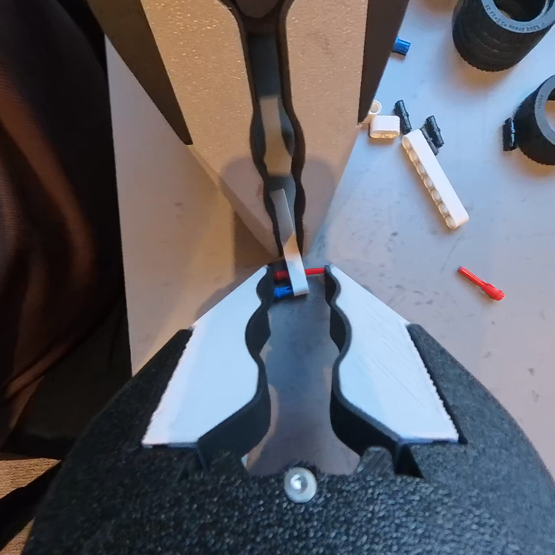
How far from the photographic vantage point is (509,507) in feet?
0.149

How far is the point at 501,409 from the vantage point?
0.207 ft

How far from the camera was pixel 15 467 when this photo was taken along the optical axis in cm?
82.7

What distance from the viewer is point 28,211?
0.182 m

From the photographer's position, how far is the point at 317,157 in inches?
4.50

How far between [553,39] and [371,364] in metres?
0.214

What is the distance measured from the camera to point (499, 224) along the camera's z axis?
0.489 ft

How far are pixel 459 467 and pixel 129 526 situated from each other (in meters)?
0.060

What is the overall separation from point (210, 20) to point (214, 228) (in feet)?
0.282

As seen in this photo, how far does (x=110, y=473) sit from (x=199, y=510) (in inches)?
0.86

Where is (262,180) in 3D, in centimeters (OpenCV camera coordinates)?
(-0.4, -3.8, 11.9)

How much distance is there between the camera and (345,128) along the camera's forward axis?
0.109 metres

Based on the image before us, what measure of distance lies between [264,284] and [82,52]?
21.4 centimetres

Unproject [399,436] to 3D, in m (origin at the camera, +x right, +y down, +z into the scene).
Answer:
(0.027, 0.035, 0.059)

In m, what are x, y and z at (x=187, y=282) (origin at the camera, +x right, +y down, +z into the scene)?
(-0.046, 0.003, 0.159)

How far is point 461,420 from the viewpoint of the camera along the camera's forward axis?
6.1 centimetres

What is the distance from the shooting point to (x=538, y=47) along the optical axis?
0.156 metres
